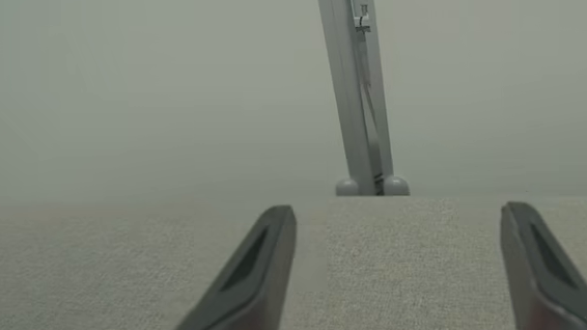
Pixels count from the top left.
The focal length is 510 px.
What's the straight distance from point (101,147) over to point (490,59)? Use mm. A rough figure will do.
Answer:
~680 millimetres.
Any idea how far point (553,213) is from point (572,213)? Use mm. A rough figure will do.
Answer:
~16 millimetres.
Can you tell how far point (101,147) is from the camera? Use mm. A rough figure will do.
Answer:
~973 millimetres.
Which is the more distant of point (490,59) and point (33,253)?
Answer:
Point (490,59).
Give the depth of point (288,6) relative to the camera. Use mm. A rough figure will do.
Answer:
~728 millimetres.
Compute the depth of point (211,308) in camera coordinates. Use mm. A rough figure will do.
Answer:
~82 millimetres.
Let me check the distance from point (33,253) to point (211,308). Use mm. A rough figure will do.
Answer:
~490 millimetres.
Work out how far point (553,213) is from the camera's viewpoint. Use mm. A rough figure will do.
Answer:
~410 millimetres.
